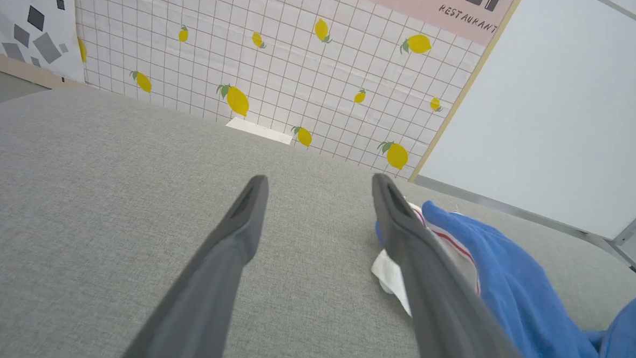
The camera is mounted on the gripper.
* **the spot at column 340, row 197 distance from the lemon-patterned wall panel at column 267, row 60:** 645 mm
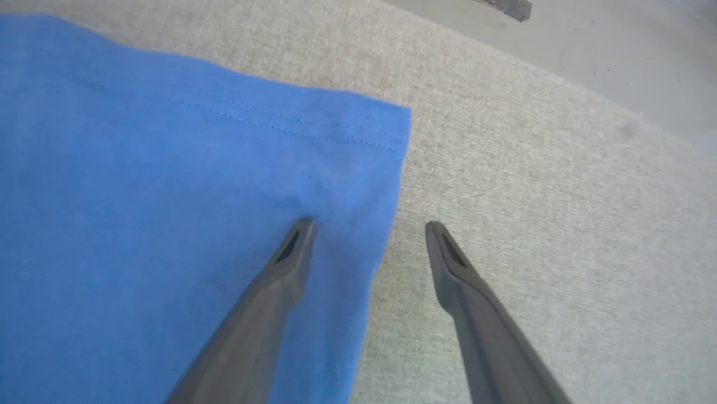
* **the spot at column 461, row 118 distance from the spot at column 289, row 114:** 82 mm
